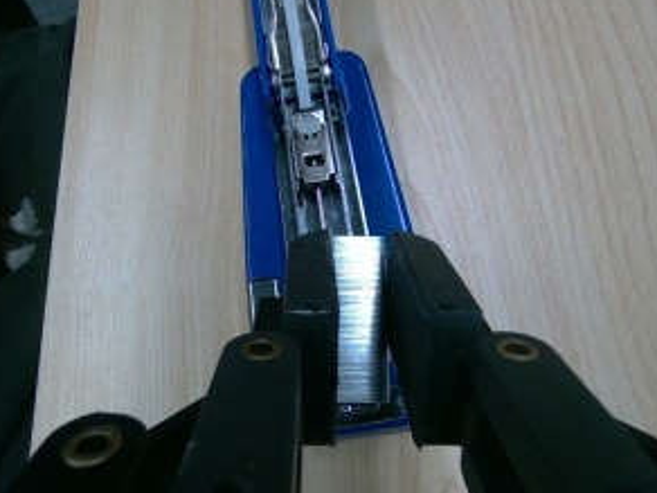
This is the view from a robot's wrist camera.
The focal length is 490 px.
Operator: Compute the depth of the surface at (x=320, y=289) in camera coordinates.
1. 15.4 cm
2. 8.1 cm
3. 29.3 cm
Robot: 2.
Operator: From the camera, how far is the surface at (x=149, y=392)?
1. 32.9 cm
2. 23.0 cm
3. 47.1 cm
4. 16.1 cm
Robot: 4.
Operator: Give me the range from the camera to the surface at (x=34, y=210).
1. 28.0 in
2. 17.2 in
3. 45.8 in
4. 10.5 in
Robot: 4.
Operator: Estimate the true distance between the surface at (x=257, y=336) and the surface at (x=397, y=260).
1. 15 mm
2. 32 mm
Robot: 2.
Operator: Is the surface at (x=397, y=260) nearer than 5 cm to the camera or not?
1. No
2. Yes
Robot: 1.
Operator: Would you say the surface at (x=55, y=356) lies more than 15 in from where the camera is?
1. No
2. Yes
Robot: 1.
